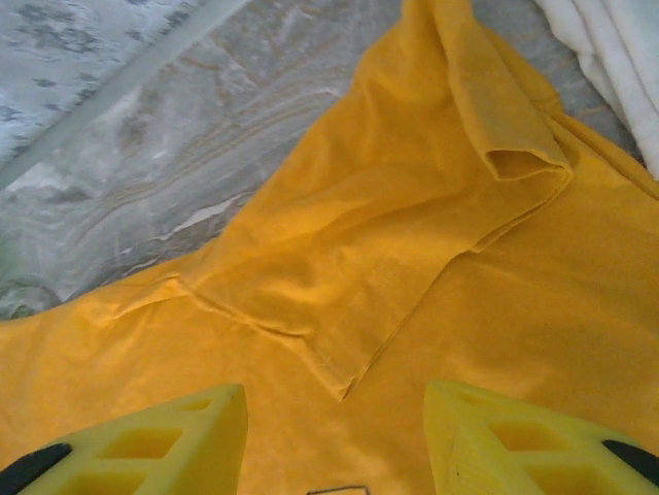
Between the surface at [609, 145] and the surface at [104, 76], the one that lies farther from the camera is the surface at [104, 76].
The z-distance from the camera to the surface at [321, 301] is 190mm.
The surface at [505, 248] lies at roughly 154mm from the camera.
